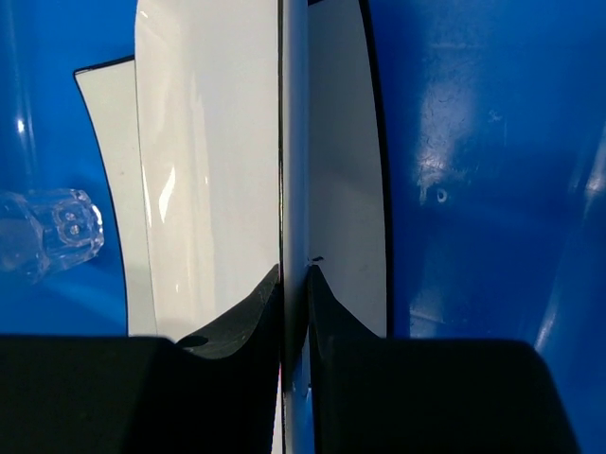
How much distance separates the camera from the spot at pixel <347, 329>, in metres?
Maybe 0.08 m.
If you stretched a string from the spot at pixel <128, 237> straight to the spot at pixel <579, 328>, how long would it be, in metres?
I'd say 0.29 m.
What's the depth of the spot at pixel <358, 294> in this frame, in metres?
Close to 0.20 m.
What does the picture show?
A dark gripper holds a thin, glossy white plate-like object above a shiny blue surface, with another white piece beneath it.
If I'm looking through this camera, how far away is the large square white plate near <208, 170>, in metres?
The camera is 0.20 m from the large square white plate near <208, 170>.
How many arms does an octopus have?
Eight
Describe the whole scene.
Two dark gripper fingers reach in from the bottom and close around the edge of a glossy white plate-like object. Another white piece with a dark edge lies below it on a shiny blue surface. A clear, see-through object, possibly a cup, is at the left.
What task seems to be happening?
The gripper seems to be picking up or putting down a white plate-like object.
